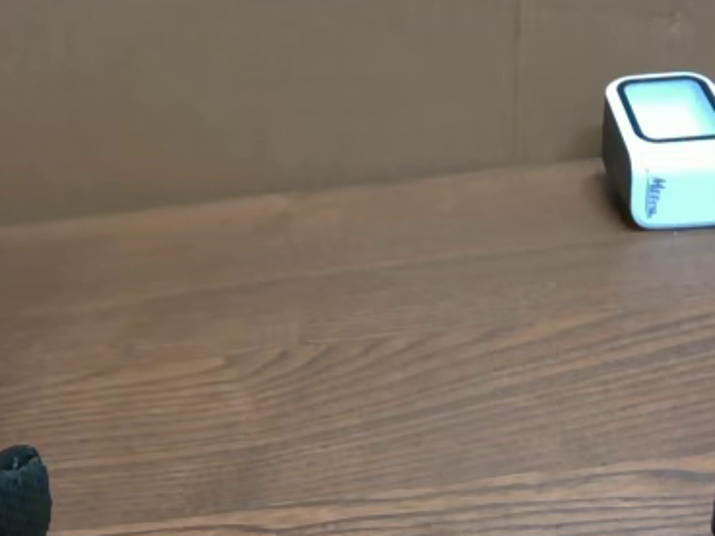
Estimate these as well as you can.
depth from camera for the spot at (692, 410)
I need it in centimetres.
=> 32.4 centimetres.
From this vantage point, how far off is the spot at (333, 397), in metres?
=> 0.366 metres.
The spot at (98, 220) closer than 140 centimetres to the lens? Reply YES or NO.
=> YES.
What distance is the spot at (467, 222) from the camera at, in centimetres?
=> 53.3 centimetres.
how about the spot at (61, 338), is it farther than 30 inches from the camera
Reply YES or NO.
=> NO.
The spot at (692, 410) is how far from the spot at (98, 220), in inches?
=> 21.1 inches.
